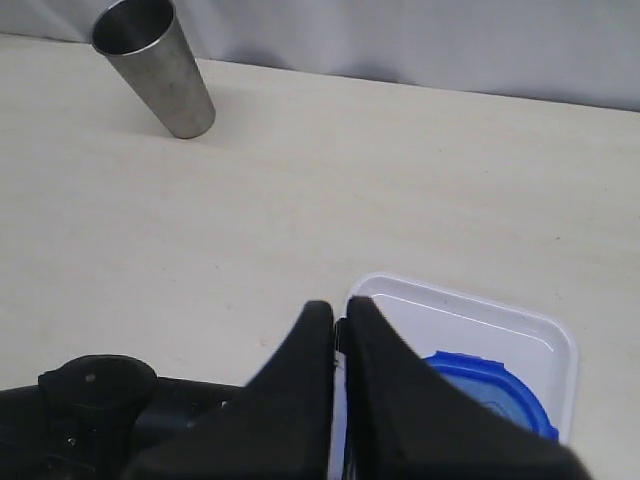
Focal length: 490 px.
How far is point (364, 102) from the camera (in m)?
0.58
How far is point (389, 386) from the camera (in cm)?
7.5
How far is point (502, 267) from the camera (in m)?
0.46
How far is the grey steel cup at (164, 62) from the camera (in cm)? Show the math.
True size ≈ 7.6 cm
Edge pixels: (134, 90), (186, 42)
Size in the image = √((186 - 134)² + (90 - 42)²) = 71 px
Depth = focal length · true size / size in the image = 490 · 7.6 / 71 = 52.5 cm
